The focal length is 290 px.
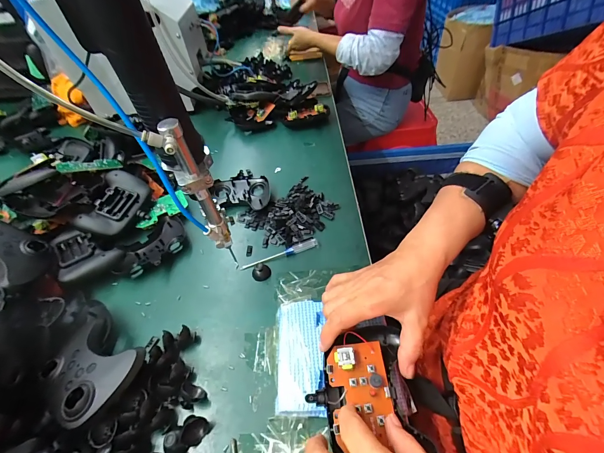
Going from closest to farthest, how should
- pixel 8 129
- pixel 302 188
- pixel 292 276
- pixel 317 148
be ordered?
1. pixel 292 276
2. pixel 302 188
3. pixel 317 148
4. pixel 8 129

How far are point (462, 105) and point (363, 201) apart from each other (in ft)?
6.462

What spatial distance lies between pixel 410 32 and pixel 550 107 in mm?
791

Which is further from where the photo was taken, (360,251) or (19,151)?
(19,151)

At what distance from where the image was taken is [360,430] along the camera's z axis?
22.5cm

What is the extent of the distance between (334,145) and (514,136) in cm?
36.8

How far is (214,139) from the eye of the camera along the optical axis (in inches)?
27.57

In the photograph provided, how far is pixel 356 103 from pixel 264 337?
97.6 centimetres

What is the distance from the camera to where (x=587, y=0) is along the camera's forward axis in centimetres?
117.9

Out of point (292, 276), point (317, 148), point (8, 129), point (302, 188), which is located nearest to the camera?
point (292, 276)

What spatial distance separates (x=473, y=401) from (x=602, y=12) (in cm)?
163.5

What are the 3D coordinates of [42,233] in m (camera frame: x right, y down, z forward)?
(-0.423, 0.011, 0.478)

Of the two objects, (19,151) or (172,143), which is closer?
(172,143)

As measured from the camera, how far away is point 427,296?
28.5 centimetres

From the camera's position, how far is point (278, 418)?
0.302m

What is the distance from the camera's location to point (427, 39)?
103.8 centimetres

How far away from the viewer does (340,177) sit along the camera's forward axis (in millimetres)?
552

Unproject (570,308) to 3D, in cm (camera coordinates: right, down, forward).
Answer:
(15.5, 4.7, 17.0)

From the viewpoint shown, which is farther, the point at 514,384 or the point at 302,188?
the point at 302,188

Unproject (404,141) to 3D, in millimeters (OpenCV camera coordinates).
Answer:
(433, -363, 1232)

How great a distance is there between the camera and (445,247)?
301 mm

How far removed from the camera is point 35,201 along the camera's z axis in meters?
0.460

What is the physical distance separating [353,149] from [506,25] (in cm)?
138.9
